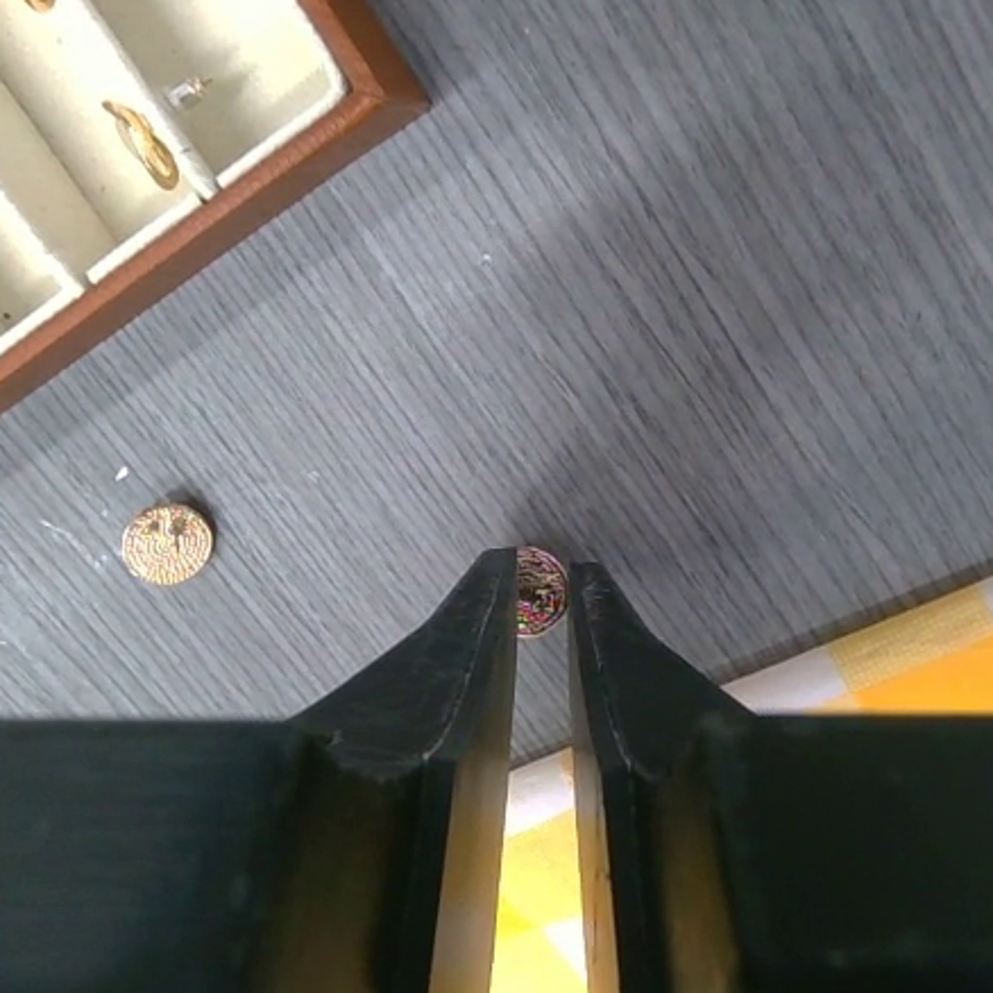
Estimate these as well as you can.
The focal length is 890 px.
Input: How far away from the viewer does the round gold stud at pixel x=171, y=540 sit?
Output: 15.7cm
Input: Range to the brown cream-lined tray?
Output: 13.4cm
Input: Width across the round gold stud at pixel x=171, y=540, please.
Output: 1.5cm
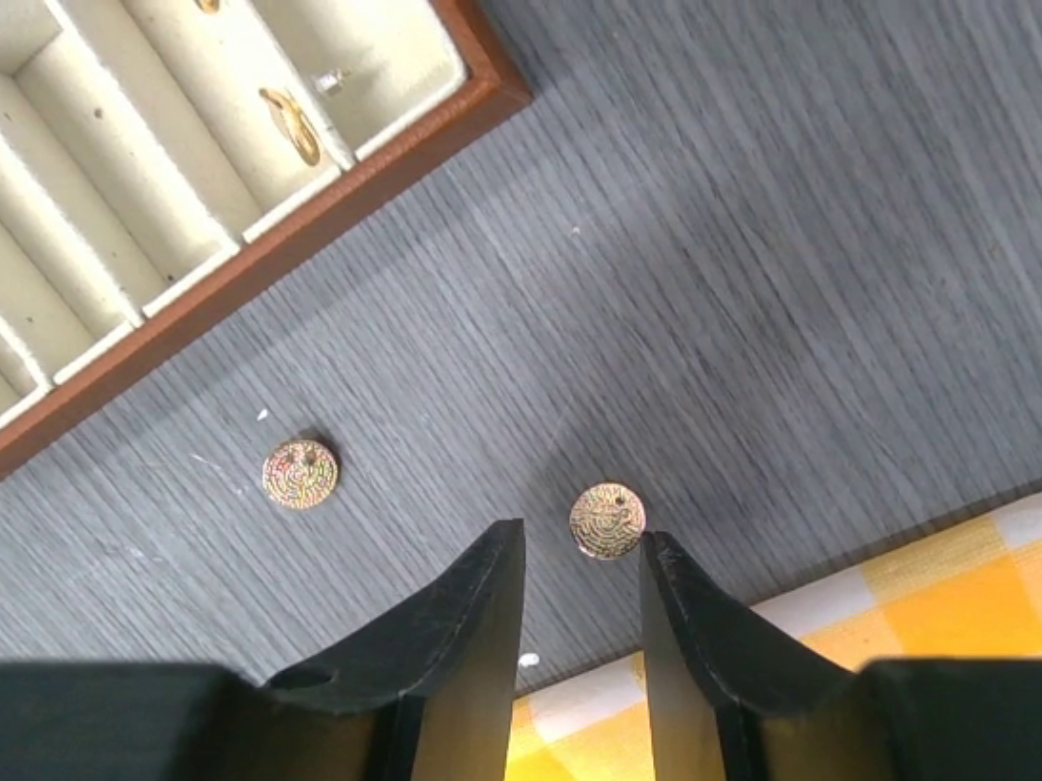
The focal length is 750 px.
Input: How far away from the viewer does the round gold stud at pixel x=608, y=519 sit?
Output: 15.5cm
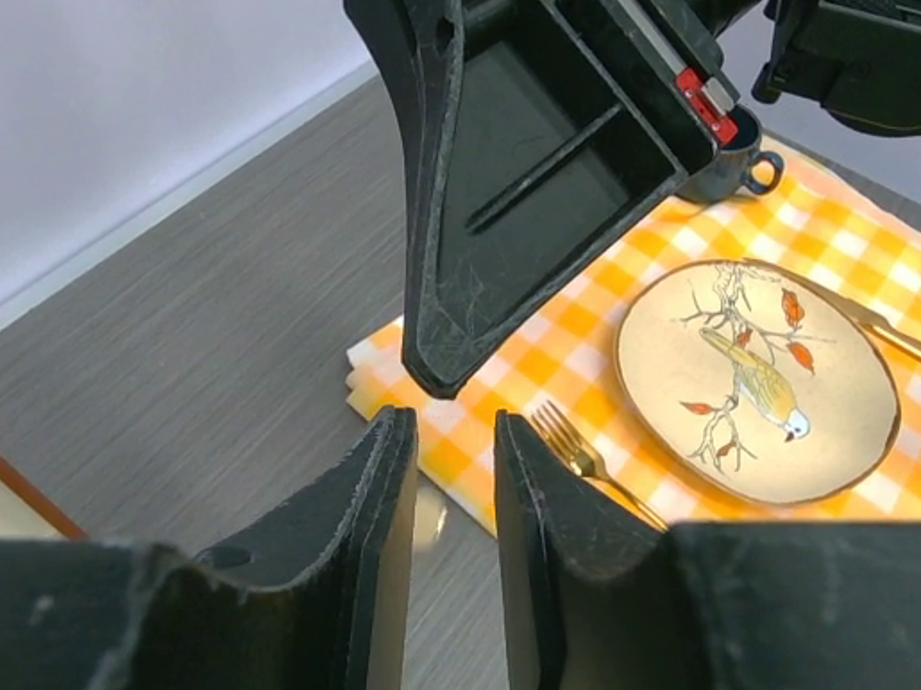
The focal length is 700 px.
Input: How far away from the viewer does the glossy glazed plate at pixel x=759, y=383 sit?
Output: 50.7cm
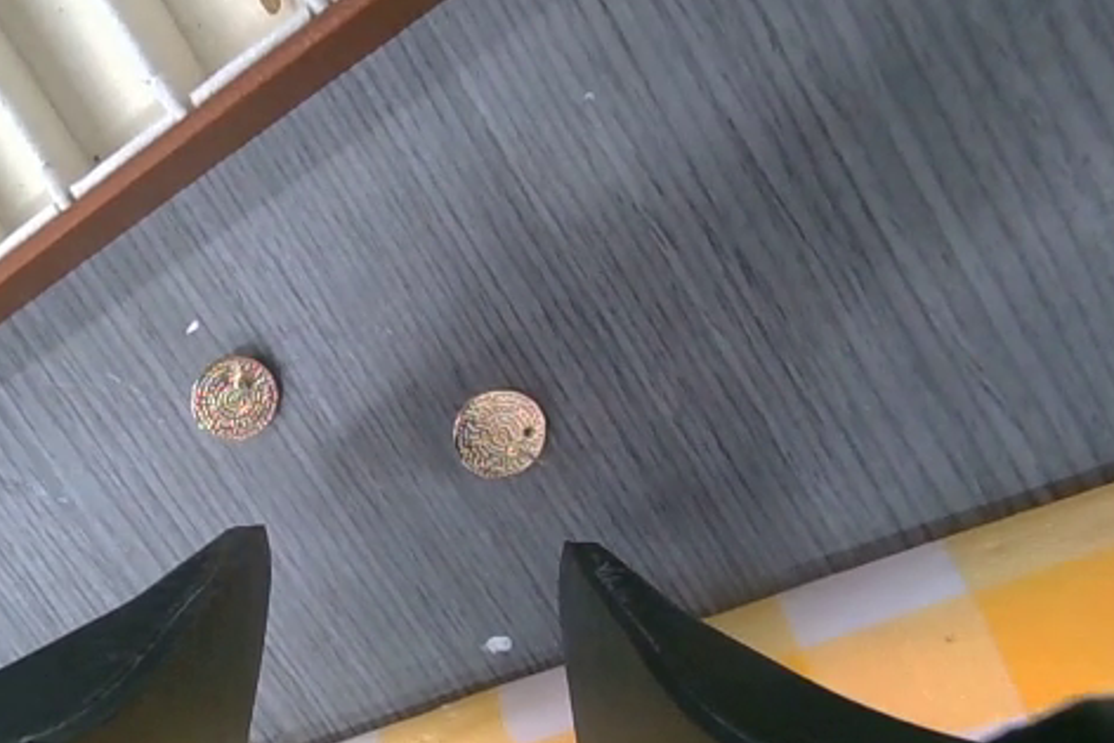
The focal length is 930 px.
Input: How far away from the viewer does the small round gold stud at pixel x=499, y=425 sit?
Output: 15.5cm
